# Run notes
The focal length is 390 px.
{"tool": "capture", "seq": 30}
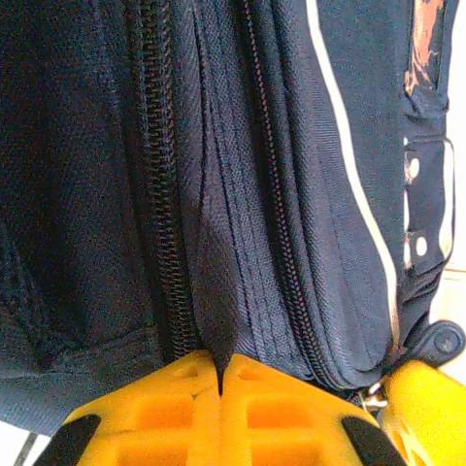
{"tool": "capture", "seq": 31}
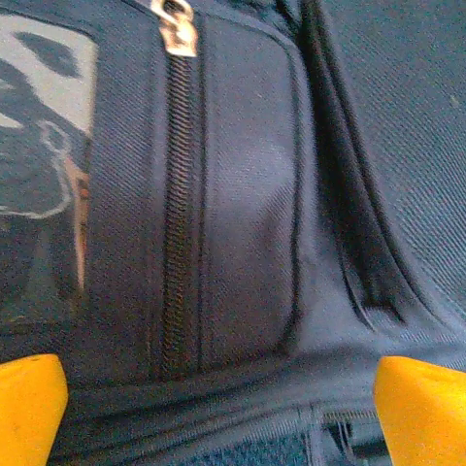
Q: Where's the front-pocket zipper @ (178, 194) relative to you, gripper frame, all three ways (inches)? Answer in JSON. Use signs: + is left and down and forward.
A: {"left_in": 0.5, "down_in": -1.2, "forward_in": 1.7}
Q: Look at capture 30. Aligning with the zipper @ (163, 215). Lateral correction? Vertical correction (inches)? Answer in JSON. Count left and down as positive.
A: {"left_in": 0.5, "down_in": -1.5}
